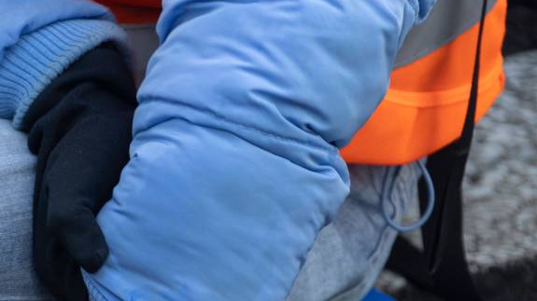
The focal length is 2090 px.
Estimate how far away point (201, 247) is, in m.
1.35
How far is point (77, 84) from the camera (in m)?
1.48
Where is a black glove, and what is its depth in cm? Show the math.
Location: (77, 169)
Endpoints: (60, 298), (95, 47)
Size in pixels = sqrt((95 - 60)^2 + (298 - 47)^2) = 253 px
Physical size: about 17.5 cm
Depth = focal length * physical size / size in pixels = 2090 * 17.5 / 253 = 144.6 cm
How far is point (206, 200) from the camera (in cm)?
134.8
